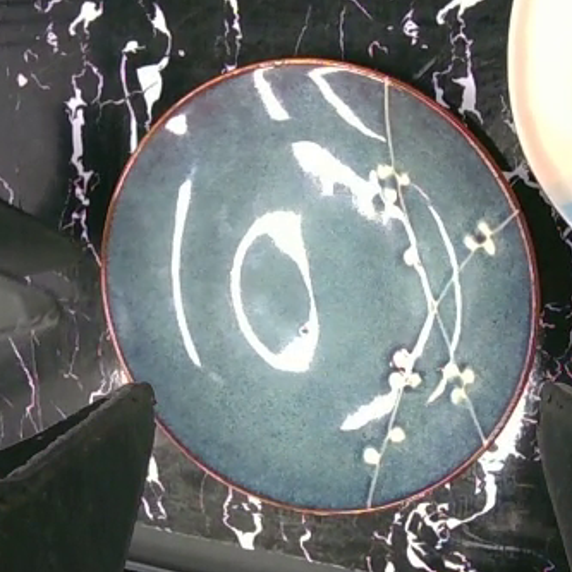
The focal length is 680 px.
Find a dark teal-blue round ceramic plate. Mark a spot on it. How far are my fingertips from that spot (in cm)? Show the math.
Where the fingertips would meet: pixel (342, 397), depth ~ 14.9 cm
Dark teal-blue round ceramic plate: pixel (322, 286), depth ~ 32.5 cm
Forward = object depth - fingertip depth = 32.5 - 14.9 = 17.6 cm
Right of the fingertips ~ -1.2 cm
Down from the fingertips ~ -3.1 cm
Straight-line distance = sqrt(forward**2 + right**2 + down**2) = sqrt(17.6**2 + (-1.2)**2 + (-3.1)**2) = 17.9 cm
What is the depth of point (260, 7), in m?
0.312
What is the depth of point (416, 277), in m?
0.308
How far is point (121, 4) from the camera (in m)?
0.332
